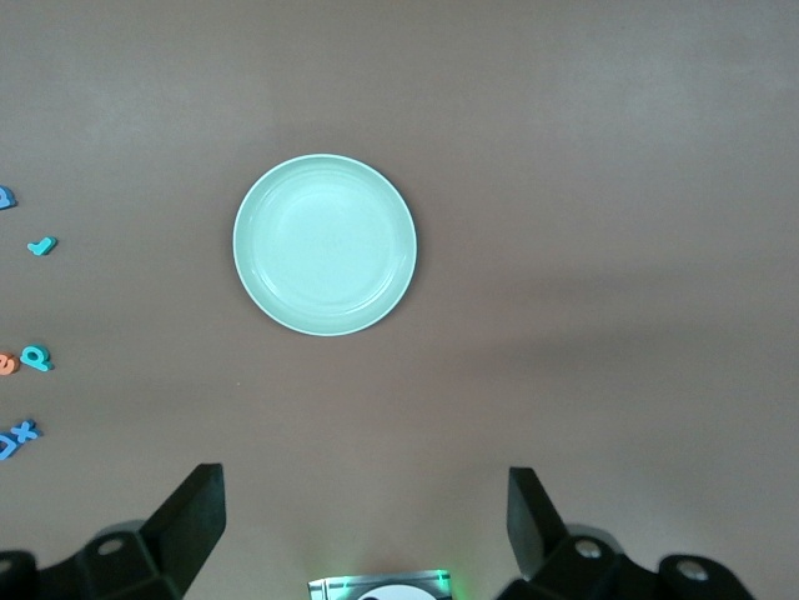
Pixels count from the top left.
* **forward gripper travel left to the green plate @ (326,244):** 15.5 inches
* **sideways move to the green plate:** left: 2.8 inches
* **wrist image vertical delta from the tool axis to the green plate:** up: 3.1 inches
